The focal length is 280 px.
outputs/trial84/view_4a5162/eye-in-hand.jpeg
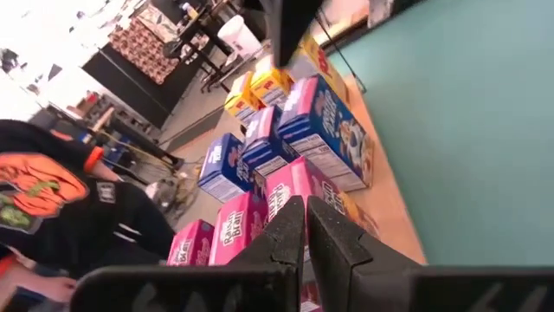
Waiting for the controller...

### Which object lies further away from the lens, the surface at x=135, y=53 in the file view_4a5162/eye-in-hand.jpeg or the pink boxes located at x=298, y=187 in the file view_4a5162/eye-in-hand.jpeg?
The surface at x=135, y=53 in the file view_4a5162/eye-in-hand.jpeg.

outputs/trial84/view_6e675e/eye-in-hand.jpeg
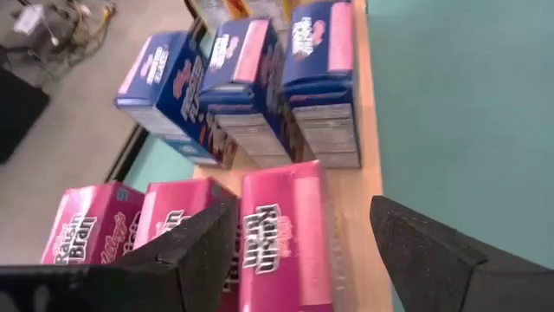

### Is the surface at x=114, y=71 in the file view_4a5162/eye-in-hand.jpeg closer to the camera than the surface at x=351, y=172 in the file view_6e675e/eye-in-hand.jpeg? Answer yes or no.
No.

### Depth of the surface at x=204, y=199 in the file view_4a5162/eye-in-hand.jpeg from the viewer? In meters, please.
2.69 metres.

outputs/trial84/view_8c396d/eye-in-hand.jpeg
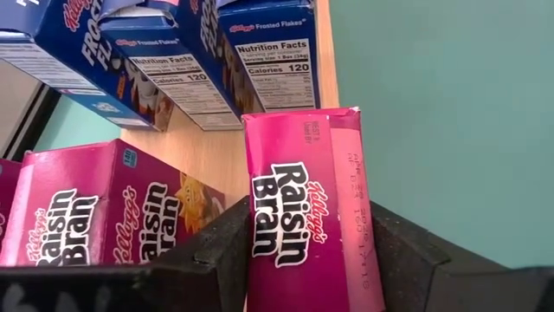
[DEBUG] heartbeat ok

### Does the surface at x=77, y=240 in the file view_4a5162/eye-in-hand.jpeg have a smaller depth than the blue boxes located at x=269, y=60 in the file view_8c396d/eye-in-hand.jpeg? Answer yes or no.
No.

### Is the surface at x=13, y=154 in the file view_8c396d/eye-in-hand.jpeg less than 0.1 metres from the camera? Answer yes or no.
No.

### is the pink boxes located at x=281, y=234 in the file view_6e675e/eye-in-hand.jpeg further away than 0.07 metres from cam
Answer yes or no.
Yes.

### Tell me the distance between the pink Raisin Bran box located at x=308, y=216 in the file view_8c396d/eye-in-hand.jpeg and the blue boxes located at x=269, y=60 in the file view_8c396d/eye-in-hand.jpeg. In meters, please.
0.09 metres.

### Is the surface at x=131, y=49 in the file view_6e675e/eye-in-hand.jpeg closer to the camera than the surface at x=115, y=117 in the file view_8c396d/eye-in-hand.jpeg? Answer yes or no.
No.

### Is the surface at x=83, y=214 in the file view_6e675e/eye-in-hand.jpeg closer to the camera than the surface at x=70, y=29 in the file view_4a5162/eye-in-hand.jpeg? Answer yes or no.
Yes.

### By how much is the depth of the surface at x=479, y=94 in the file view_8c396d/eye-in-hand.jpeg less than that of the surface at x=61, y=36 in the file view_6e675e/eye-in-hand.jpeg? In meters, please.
2.25 metres.

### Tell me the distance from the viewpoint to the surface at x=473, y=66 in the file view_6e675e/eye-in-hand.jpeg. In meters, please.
0.31 metres.

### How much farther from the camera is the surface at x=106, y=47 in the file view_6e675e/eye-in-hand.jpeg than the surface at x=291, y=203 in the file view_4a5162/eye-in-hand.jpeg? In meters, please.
2.16 metres.

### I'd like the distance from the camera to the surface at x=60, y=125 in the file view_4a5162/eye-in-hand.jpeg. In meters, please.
2.84 metres.

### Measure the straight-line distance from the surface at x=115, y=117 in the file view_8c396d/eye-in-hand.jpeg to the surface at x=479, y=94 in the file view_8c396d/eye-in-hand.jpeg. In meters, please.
0.32 metres.

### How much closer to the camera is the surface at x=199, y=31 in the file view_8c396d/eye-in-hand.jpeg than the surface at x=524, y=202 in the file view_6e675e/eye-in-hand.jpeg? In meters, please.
0.10 metres.

